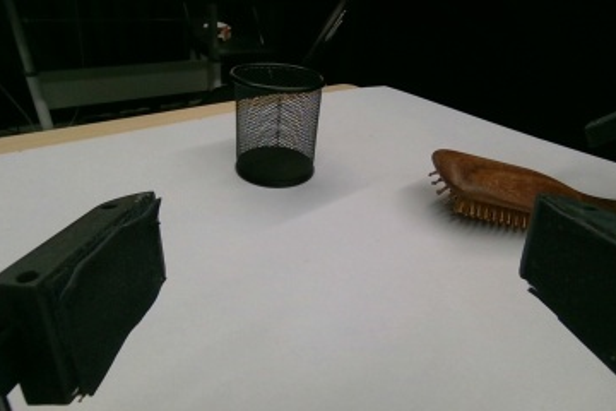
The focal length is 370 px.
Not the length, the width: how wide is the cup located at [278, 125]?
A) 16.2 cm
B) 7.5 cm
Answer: B
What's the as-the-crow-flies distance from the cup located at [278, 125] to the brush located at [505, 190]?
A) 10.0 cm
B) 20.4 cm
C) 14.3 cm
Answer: B
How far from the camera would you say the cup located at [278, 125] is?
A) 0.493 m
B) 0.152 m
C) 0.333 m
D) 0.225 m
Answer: C
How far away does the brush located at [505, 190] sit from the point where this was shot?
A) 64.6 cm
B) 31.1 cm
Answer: B
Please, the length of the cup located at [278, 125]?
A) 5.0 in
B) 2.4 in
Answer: A
